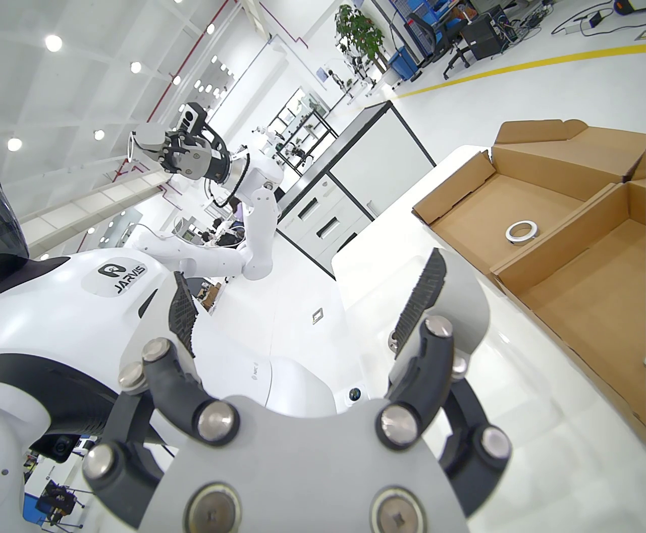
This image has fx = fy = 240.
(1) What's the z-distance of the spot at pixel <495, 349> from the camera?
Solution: 0.34 m.
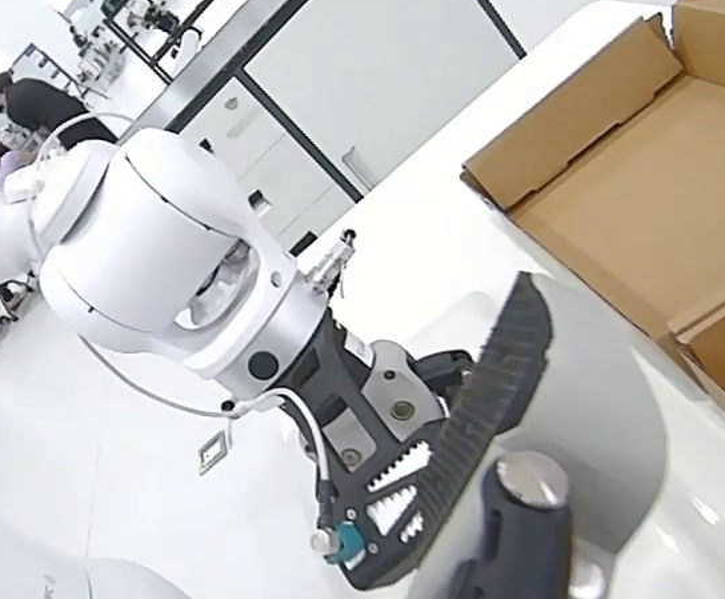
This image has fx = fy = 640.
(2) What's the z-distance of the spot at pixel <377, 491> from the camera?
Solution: 0.26 m.
